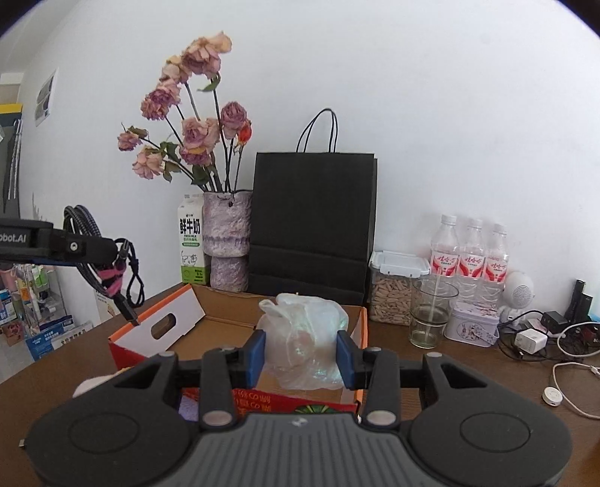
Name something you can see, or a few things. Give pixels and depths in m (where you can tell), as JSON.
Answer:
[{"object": "lidded jar", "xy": [394, 296], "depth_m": 0.511}, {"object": "black paper bag", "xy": [313, 225], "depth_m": 0.529}, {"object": "crumpled clear plastic bag", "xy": [303, 326]}, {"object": "milk carton", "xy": [191, 243], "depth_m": 0.662}, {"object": "orange-rimmed box", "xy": [362, 336]}, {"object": "glass", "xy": [431, 311]}]

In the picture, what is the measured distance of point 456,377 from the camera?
0.244 feet

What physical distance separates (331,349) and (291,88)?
64.3 cm

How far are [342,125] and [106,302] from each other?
47.89 inches

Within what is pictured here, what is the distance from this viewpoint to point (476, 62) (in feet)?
1.300

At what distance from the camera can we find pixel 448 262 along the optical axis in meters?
0.503

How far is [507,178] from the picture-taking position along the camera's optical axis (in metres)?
0.456

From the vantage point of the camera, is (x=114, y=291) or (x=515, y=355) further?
(x=515, y=355)

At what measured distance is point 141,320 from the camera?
1.191 ft

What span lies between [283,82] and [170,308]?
1.850 ft

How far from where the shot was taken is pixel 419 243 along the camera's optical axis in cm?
57.0

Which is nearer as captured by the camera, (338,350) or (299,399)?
(338,350)

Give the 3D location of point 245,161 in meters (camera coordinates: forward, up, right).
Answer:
(0.651, 0.273, -0.139)

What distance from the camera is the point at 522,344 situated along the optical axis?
408 mm

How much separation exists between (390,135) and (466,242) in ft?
0.904

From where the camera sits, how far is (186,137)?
1.485 feet

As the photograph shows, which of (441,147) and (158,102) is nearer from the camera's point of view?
(158,102)

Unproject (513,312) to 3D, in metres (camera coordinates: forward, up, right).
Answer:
(0.476, -0.093, 0.468)
